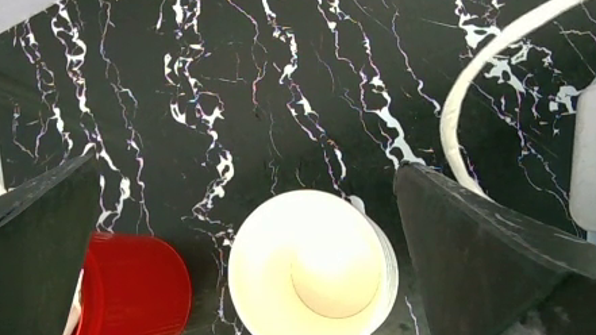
Query: If the gripper were to line up with the red cup, would it shift left or right? Tell me briefly.
Result: Left, judging by the image.
Query: The red cup — how far ahead of the fingertips along the approach axis? Tell me briefly.
Result: Approx. 63 mm.
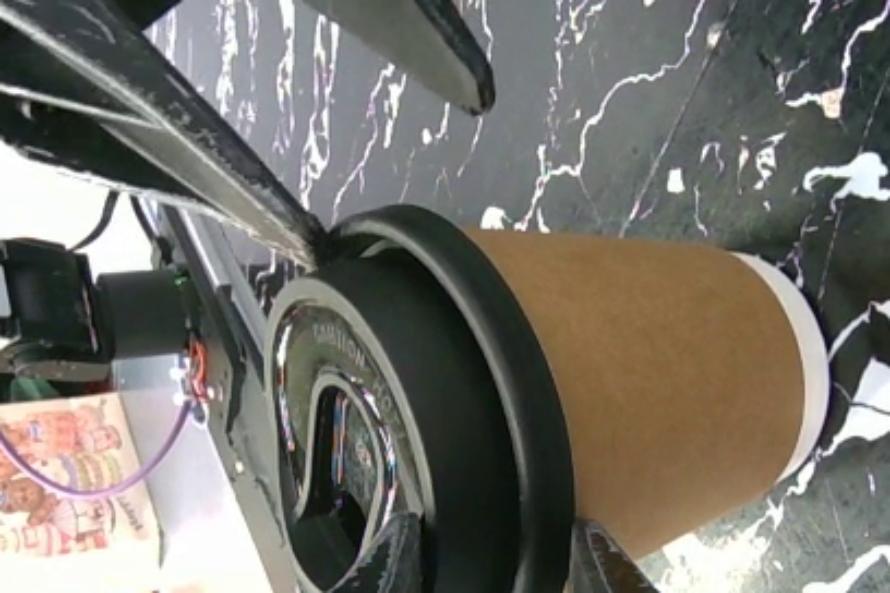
Query: If the gripper were to line up with the tan paper cup, would it shift left or right? Tell me briefly.
Result: Right, judging by the image.
Query: The tan paper cup — how far ahead of the fingertips along the approach axis? Tell me briefly.
Result: Approx. 35 mm.
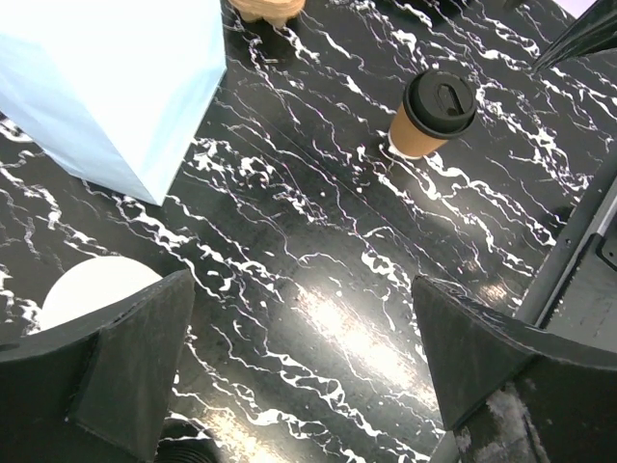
Query: If the gripper were to line up with the smooth light-blue paper bag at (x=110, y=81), would it shift left or right? Tell me briefly.
Result: Left, judging by the image.
Query: The cup at (x=436, y=113) — how far ahead of the fingertips along the approach axis? Tell me briefly.
Result: Approx. 287 mm.
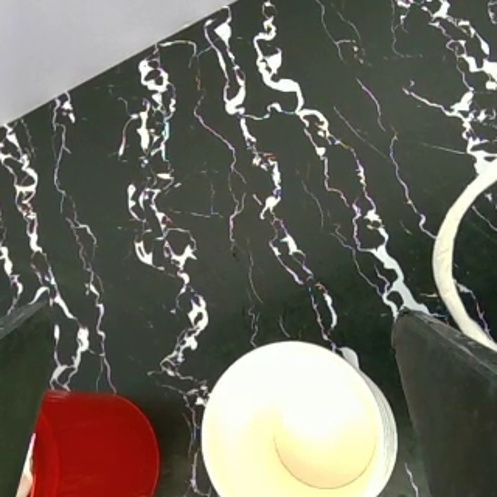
Query: If the gripper were to line up with the red cup, would it shift left or right? Tell me briefly.
Result: Left, judging by the image.
Query: The red cup — how far ahead of the fingertips along the approach axis? Tell me briefly.
Result: Approx. 66 mm.
